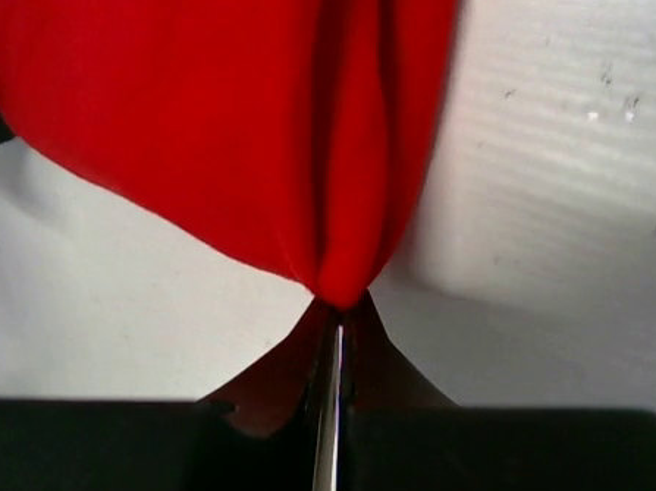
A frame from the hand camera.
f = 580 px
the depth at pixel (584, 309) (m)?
0.118
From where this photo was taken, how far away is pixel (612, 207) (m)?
0.107
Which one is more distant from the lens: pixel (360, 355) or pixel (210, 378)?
pixel (210, 378)
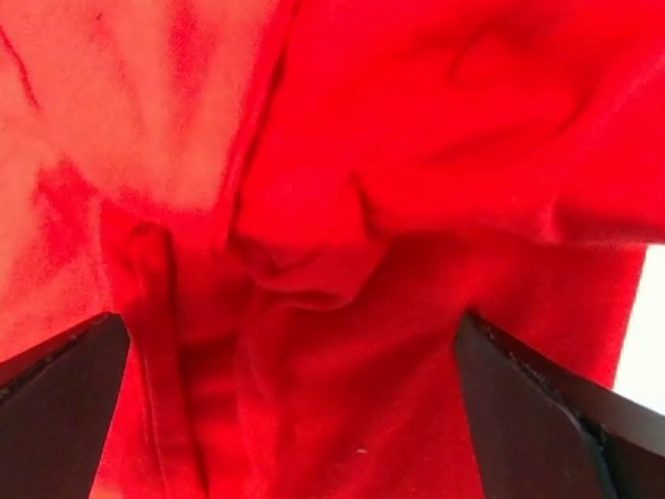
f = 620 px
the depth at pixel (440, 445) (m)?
0.147
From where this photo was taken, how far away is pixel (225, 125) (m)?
0.132
